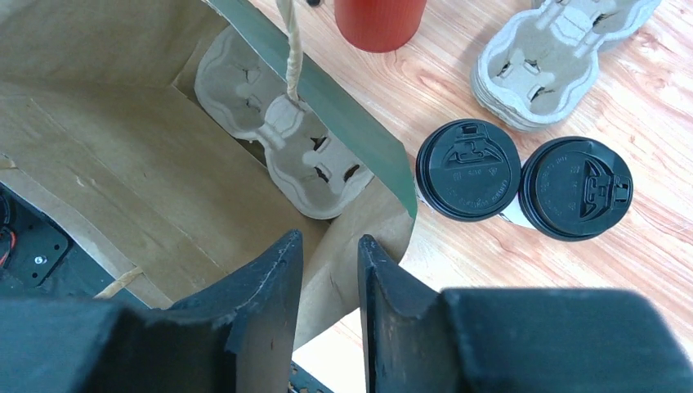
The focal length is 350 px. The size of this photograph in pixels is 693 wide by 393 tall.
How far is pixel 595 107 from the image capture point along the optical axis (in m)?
0.415

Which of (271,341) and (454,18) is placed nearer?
(271,341)

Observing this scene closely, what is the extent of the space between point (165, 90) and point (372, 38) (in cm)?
22.5

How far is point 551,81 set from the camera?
14.99 inches

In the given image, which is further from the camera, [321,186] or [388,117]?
[388,117]

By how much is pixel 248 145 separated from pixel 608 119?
0.419m

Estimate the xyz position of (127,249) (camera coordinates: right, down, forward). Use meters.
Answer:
(-0.116, 0.029, 0.187)

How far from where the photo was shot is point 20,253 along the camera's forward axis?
0.408 metres

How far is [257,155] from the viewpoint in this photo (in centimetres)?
36.9

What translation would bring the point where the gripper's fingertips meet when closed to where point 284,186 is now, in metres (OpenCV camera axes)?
(-0.052, -0.026, 0.200)

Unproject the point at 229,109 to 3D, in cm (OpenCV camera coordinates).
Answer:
(-11.6, -8.7, 35.7)

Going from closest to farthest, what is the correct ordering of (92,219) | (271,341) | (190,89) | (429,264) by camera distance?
(271,341) < (92,219) < (190,89) < (429,264)

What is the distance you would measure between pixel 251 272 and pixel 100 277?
0.417 m

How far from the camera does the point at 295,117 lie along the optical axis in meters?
0.355

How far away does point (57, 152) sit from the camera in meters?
0.198

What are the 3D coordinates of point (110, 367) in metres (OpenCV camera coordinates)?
(-0.022, 0.016, 0.033)

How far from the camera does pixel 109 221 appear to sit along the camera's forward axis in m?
0.191

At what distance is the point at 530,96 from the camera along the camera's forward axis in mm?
379

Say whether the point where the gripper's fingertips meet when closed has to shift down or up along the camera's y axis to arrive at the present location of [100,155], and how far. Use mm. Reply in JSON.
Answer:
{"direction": "up", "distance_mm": 42}

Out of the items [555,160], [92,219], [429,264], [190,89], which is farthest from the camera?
[429,264]

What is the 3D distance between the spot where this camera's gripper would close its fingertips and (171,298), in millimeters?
97

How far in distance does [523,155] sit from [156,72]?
0.397 m

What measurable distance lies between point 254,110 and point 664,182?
0.476 metres

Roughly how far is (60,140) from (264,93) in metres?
0.191

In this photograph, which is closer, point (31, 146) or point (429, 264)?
point (31, 146)

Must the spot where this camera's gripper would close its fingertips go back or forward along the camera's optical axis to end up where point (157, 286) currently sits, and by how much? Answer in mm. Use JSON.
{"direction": "forward", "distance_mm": 33}

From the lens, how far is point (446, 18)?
0.426 m
